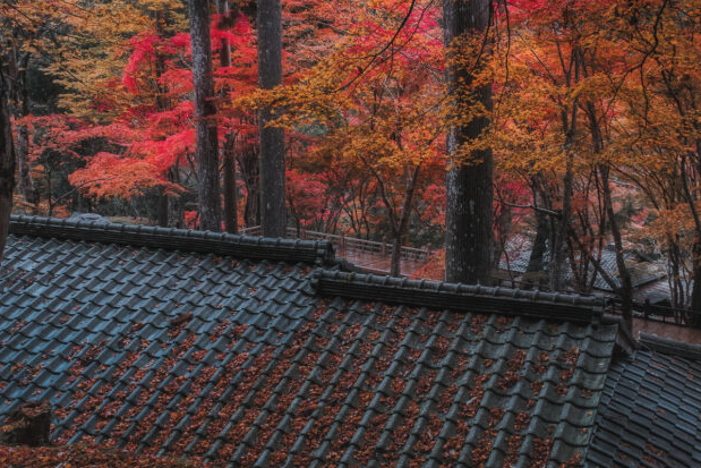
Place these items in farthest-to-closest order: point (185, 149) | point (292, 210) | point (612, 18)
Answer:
point (292, 210), point (185, 149), point (612, 18)

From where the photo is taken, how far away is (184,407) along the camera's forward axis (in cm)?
603

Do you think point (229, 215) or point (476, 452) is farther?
point (229, 215)

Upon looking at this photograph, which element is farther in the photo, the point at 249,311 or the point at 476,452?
the point at 249,311

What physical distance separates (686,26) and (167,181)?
49.9ft

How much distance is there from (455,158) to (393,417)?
5.63 metres

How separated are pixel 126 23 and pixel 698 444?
1817 centimetres

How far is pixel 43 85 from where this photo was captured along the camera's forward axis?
27223mm

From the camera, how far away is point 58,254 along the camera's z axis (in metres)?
9.38

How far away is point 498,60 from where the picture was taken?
988cm

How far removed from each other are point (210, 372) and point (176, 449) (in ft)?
3.52

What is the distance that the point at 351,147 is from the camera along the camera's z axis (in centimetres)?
1433

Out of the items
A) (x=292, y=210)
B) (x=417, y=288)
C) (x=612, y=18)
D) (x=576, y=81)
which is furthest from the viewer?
(x=292, y=210)

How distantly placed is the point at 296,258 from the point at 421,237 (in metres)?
21.6

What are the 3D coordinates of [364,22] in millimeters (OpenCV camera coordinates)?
(296, -4592, 13885)

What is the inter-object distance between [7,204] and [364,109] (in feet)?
46.7

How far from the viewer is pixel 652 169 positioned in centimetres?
1373

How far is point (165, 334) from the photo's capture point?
23.6ft

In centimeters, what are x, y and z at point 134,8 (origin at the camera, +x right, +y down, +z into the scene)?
(-710, -732, 2082)

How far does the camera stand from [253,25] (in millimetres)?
20344

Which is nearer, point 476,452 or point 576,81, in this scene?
point 476,452

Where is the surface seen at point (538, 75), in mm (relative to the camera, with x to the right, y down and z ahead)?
(4307, -3592, 14446)

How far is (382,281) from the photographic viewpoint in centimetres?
717
